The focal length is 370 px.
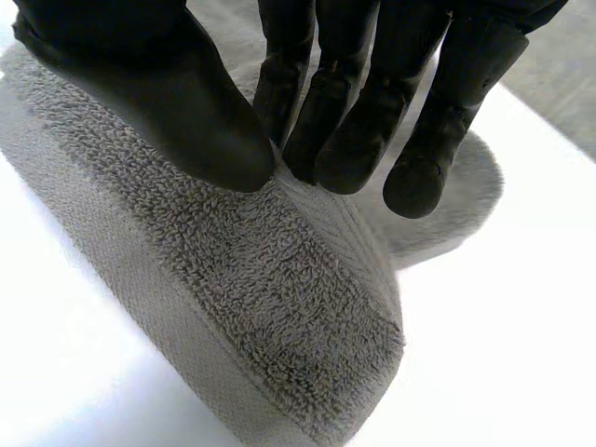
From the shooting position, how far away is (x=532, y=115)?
579 mm

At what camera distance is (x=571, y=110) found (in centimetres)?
58.5

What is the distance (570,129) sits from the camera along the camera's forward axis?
1.932 ft

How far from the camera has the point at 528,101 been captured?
2.082 ft

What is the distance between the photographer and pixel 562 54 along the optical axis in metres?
0.589
